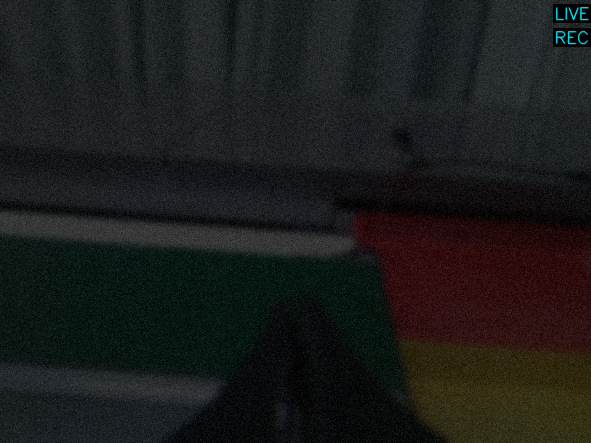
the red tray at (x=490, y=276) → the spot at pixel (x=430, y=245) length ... 0.080 metres
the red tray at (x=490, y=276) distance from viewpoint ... 0.525 metres
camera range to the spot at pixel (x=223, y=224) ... 0.616 metres
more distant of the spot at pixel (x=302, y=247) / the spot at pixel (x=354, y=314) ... the spot at pixel (x=302, y=247)
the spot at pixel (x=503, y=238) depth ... 0.579 metres
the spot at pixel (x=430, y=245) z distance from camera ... 0.577 metres
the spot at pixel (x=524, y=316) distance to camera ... 0.458 metres
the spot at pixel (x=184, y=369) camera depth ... 0.271 metres
